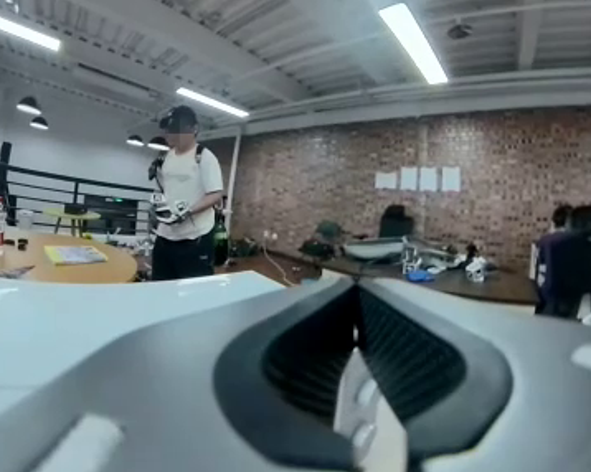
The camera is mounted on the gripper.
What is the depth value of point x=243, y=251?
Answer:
169.0 inches
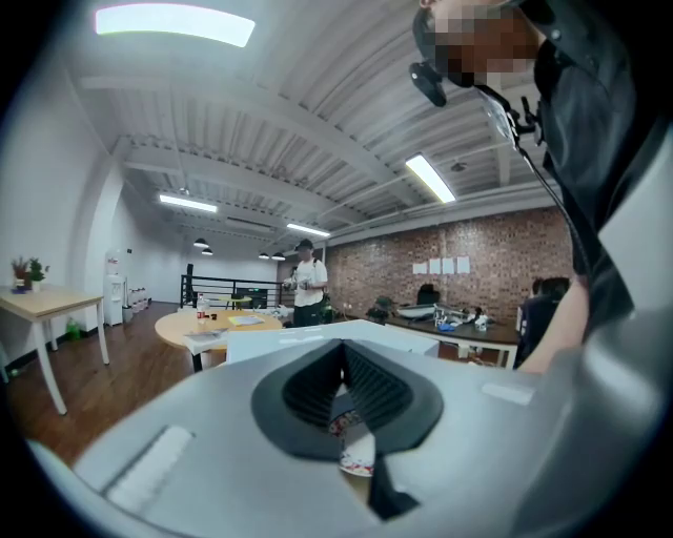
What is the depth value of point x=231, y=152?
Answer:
74.6 inches
